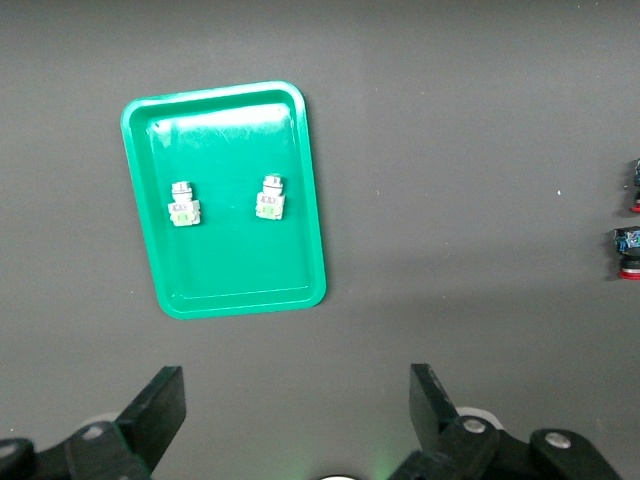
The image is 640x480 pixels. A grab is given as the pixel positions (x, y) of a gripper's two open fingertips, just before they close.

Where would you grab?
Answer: [[253, 193], [292, 198]]

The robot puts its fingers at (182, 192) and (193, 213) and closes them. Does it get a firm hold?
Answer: No

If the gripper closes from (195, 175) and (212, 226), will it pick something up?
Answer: No

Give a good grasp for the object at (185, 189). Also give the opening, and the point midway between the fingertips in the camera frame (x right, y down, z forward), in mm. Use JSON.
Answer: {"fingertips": [[167, 206], [205, 199]], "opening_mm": 61, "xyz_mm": [-207, -63, 586]}

